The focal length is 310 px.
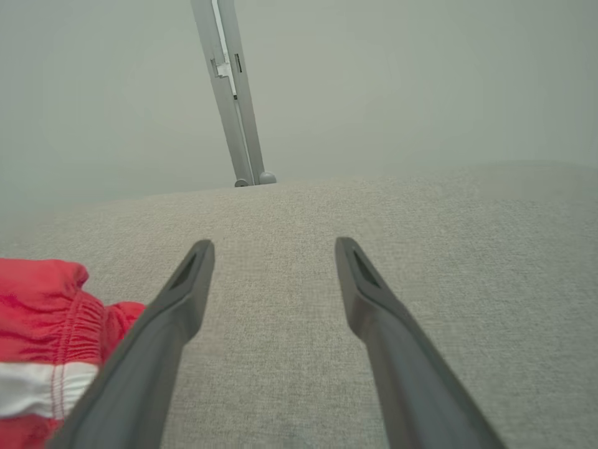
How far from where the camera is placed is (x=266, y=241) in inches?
11.37

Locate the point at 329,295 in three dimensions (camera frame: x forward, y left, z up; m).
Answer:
(0.228, -0.022, -0.052)

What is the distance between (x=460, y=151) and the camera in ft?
2.28

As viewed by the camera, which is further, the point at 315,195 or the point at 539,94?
the point at 539,94

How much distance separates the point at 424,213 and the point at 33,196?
0.97 meters

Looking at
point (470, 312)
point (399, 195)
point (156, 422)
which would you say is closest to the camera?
point (156, 422)

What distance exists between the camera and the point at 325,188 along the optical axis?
385 millimetres

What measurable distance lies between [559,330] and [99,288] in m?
0.34

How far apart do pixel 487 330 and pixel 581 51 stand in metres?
0.67

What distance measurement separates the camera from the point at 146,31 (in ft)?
1.83

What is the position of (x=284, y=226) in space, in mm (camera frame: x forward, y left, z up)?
(310, 15, -3)

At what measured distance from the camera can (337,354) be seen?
0.19m

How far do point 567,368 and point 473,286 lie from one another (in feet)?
0.22

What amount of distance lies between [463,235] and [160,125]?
0.64m

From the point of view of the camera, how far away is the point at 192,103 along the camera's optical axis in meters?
0.64

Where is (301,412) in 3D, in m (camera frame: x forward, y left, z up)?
(0.165, -0.002, -0.101)

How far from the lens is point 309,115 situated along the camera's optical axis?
2.170 ft

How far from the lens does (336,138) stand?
68.9cm

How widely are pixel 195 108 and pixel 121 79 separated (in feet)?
0.54

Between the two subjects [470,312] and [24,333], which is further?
[470,312]

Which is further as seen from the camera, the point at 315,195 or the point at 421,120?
the point at 421,120

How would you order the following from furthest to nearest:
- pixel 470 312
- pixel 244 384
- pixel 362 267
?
pixel 470 312 > pixel 244 384 > pixel 362 267

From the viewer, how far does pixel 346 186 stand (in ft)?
1.25
